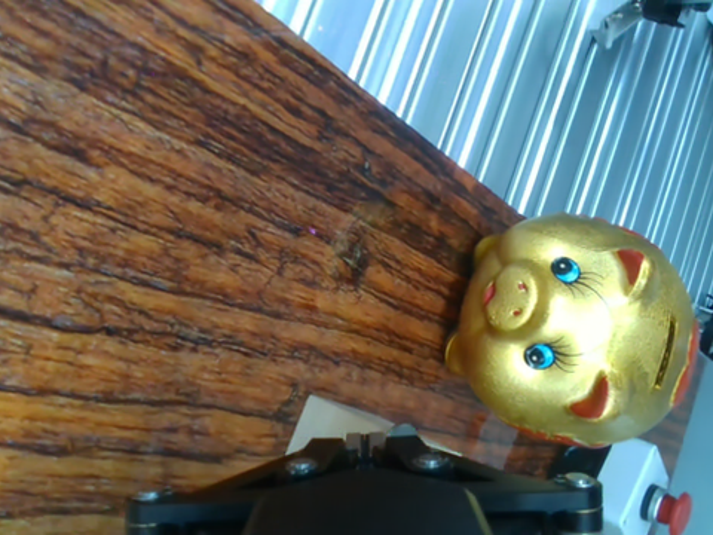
Q1. Given 0.1 m, is pixel <299, 55> nearer the camera than that?
A1. No

Q2. Measure the straight-line distance from pixel <620, 339> to pixel <33, 92>. (Unit: m) A rough figure will do.
A2. 0.27

Q3. Report the depth value at pixel <620, 339>. (Unit: m) A rough figure will do.
A3. 0.33

